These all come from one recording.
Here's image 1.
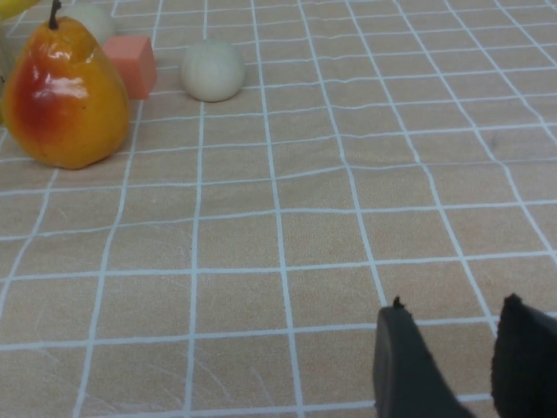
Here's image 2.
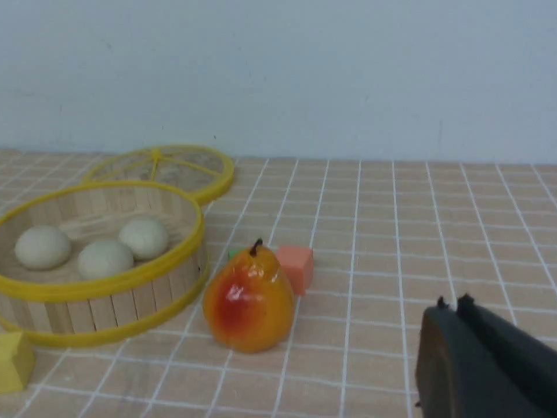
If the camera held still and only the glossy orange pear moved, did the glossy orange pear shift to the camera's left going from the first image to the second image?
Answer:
no
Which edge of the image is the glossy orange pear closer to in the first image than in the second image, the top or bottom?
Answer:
top
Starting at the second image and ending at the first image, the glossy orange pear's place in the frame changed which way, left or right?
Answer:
left
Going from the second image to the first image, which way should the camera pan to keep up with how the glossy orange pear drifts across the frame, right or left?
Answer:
left
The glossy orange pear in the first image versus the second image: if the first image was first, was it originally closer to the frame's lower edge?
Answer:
no
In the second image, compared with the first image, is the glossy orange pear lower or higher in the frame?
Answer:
lower
